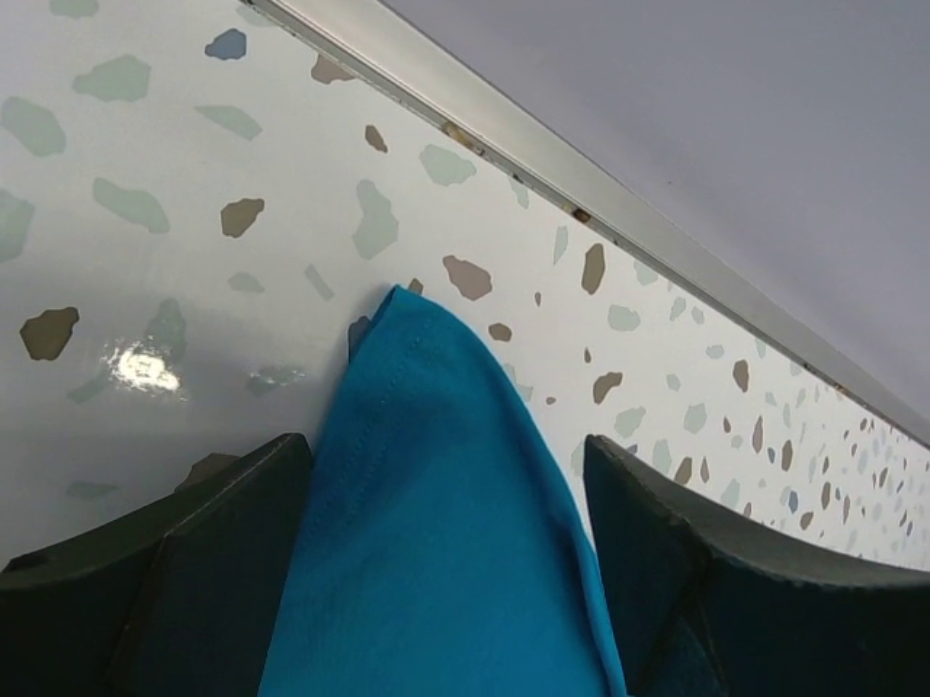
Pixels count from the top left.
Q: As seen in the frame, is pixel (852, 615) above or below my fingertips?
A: below
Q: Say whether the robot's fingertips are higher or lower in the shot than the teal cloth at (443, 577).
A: higher
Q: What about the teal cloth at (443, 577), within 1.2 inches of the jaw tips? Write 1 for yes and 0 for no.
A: 0
